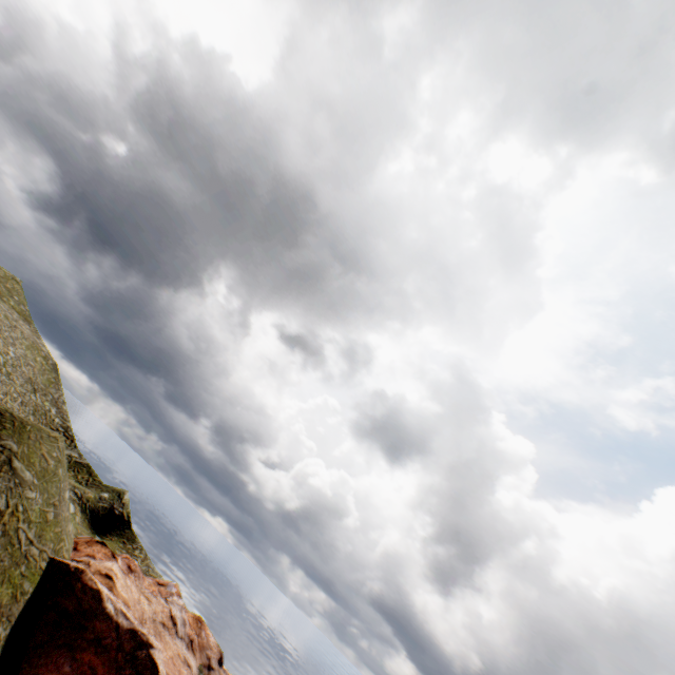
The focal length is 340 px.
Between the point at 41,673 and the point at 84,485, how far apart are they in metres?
28.5

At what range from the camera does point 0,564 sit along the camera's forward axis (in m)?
20.1

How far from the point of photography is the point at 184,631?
3294 cm

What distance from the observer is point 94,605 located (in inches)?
898

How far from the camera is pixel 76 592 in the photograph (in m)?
22.8

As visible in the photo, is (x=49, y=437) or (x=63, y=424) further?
(x=63, y=424)

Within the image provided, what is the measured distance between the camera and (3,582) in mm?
19969

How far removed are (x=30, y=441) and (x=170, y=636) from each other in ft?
68.8

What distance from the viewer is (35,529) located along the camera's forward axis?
75.8 feet

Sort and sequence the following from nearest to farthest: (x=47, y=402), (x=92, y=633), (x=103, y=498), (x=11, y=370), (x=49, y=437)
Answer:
(x=92, y=633)
(x=49, y=437)
(x=103, y=498)
(x=11, y=370)
(x=47, y=402)

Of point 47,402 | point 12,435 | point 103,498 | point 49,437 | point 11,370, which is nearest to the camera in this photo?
point 12,435

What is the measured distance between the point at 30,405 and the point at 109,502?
1791 cm

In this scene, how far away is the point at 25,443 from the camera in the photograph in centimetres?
2533

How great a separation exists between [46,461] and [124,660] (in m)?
15.1

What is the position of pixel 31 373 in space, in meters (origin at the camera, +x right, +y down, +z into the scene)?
(-44.91, 5.33, 49.47)

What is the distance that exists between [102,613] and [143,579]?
994 centimetres

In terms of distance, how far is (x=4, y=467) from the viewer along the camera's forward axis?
22.4m

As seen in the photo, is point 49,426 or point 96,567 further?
point 49,426

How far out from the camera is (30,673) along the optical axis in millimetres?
19719

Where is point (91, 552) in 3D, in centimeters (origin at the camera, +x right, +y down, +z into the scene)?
(-2034, 1773, 2788)

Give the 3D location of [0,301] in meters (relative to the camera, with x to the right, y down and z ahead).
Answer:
(-56.72, -6.13, 56.81)

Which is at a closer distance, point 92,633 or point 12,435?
point 92,633

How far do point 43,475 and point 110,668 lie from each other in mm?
13806
